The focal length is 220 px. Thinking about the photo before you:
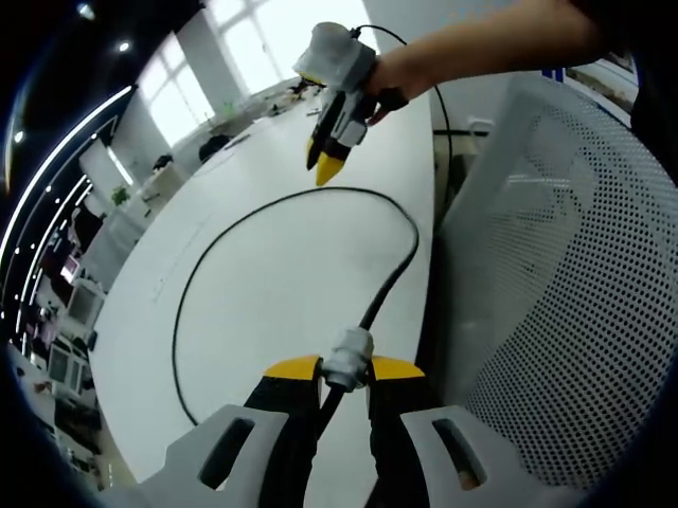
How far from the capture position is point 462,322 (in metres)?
0.207

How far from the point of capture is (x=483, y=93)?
1.346 meters

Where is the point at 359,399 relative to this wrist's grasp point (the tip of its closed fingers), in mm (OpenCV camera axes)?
(14, 86, 76)

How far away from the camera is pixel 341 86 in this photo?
178mm

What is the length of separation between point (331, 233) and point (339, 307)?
0.129m

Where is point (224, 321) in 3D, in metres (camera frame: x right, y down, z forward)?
(-0.184, 0.102, 0.303)

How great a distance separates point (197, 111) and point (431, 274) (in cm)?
360.3

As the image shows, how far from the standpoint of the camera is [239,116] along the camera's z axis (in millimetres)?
1972

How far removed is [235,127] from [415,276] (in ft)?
8.896

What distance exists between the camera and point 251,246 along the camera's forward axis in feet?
1.285

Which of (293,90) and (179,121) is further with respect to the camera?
(179,121)

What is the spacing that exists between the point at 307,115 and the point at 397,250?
36.63 inches

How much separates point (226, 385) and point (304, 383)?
24.2cm

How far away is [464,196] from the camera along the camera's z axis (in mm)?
232

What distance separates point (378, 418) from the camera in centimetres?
6.3

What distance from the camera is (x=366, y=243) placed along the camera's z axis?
1.035 feet

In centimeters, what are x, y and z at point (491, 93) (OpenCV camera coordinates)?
(136.9, -149.6, 130.6)

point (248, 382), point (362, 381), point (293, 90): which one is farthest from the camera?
point (293, 90)

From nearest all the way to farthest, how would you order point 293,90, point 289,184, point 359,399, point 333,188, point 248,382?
point 359,399 < point 248,382 < point 333,188 < point 289,184 < point 293,90

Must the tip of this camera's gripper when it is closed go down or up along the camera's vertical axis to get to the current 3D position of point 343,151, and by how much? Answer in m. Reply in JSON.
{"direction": "up", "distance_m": 0.175}

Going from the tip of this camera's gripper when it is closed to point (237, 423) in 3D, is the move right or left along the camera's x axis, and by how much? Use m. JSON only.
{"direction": "left", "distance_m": 0.037}

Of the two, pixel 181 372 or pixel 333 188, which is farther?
pixel 333 188

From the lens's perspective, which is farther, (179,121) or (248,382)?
(179,121)

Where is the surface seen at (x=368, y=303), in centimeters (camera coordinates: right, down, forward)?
(3.0, 5.6, 25.8)

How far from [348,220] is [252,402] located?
31.5 cm

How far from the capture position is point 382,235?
1.036 ft

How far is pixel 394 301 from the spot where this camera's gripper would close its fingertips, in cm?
14.5
